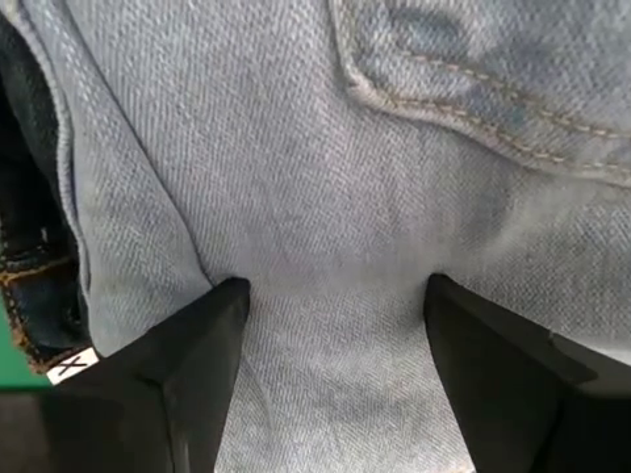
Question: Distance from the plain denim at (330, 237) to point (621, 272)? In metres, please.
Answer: 0.07 m

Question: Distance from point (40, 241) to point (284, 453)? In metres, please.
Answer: 0.09 m

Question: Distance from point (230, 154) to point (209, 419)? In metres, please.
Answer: 0.05 m

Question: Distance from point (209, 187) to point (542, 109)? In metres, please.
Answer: 0.07 m

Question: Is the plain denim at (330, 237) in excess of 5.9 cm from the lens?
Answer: yes

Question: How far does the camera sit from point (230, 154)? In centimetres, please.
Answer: 9 cm

